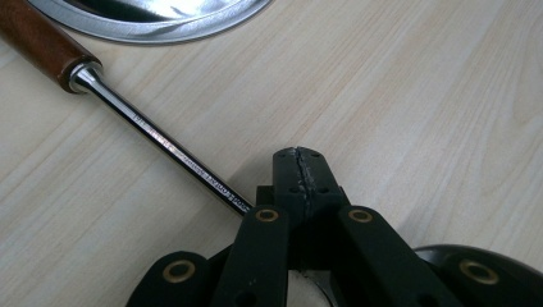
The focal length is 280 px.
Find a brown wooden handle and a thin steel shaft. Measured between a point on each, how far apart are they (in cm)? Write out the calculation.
Brown wooden handle: at (50, 49), depth ≈ 10.4 cm
Thin steel shaft: at (87, 82), depth ≈ 10.6 cm
Offset across the image ≈ 1.8 cm
Depth offset = 10.6 - 10.4 = 0.2 cm
Straight-line distance = √(offset across the image² + depth offset²) = √(1.8² + 0.2²) = 1.8 cm
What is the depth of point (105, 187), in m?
0.109
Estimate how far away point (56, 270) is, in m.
0.101
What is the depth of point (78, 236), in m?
0.104
